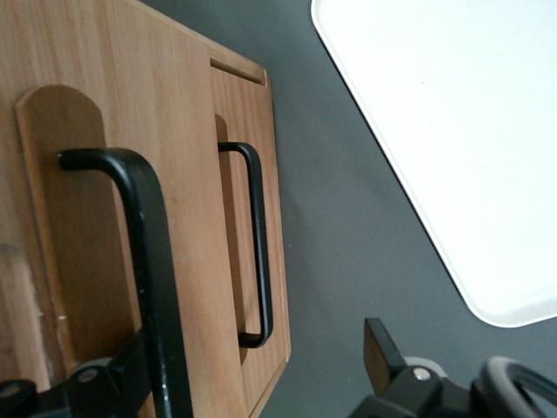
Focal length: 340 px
> How close are the fingertips to the thin black handle @ <248, 340>, distance-wise? In inches, please.
Around 5.6 inches, I'd say.
